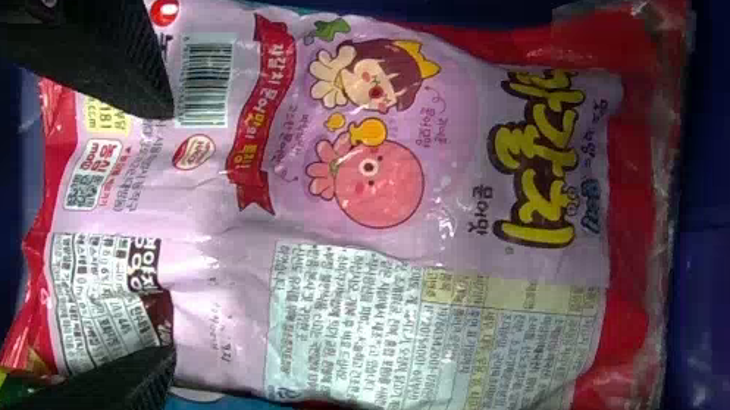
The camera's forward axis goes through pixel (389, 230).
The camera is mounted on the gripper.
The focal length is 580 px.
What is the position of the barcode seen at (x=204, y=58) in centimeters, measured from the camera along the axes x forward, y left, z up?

(18.1, 5.8, 5.4)

